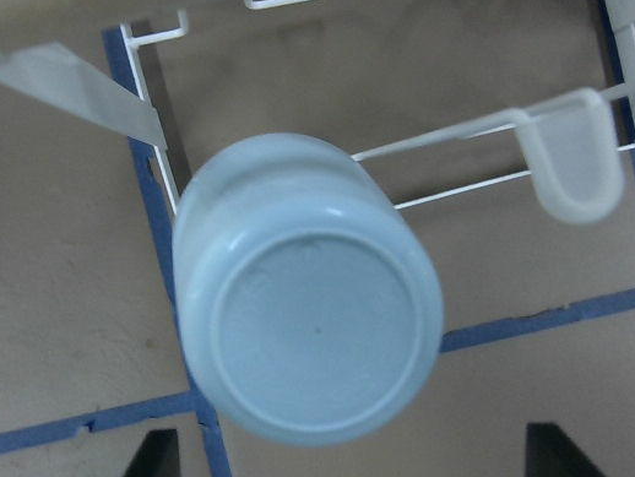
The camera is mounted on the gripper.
Looking at this photo, what's the depth of the spot at pixel [585, 139]? 12.5 centimeters
Quick one: depth of the spot at pixel [194, 245]? 12.9 centimeters
How far away does the spot at pixel [173, 399] sit from the point where this was shot? 27.9 centimeters
Tell me the distance between the camera and the spot at pixel [389, 297]. 12.1 centimeters
Checking: how far is the spot at pixel [194, 245] from the spot at pixel [585, 139]? 9.0 centimeters
